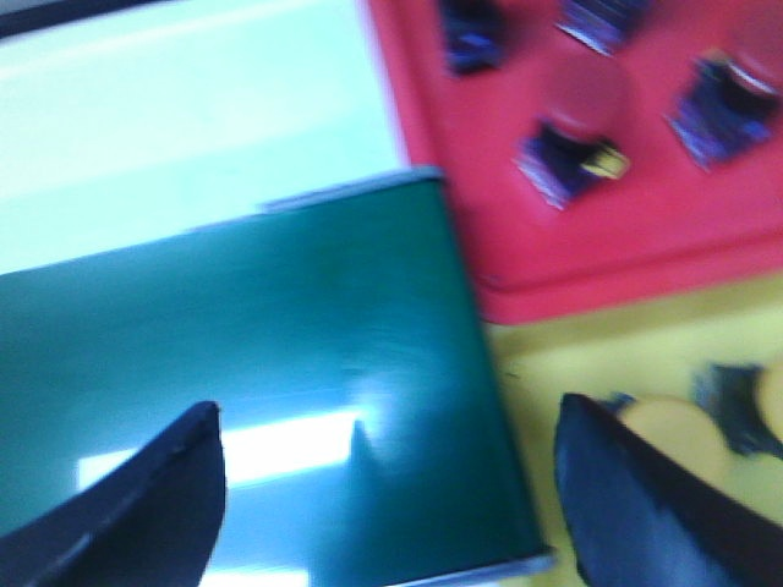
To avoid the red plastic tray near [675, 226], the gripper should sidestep left.
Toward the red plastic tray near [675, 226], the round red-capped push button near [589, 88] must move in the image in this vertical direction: down.
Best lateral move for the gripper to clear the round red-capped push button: left.
